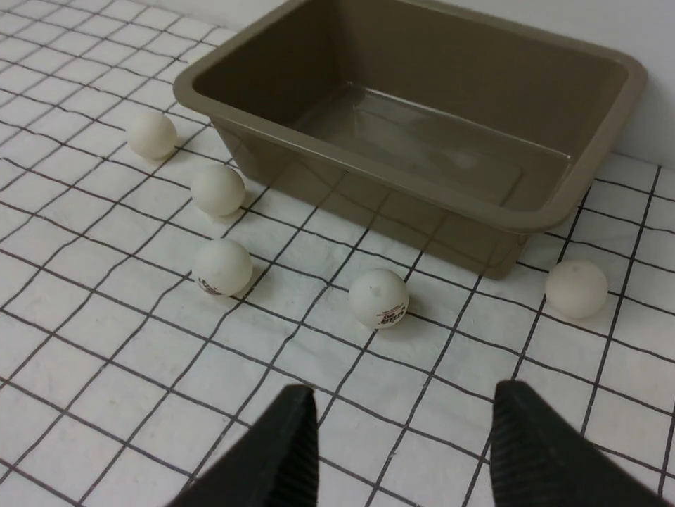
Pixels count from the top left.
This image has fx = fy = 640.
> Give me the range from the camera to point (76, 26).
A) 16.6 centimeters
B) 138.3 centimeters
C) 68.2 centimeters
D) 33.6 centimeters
C
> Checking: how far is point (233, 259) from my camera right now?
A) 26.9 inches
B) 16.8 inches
B
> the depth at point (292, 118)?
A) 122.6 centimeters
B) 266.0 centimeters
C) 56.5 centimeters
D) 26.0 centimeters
C
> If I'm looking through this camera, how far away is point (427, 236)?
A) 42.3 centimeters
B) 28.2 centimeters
A
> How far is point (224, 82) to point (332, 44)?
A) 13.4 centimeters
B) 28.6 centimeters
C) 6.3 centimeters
A
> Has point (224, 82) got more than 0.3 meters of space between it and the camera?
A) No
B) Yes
B
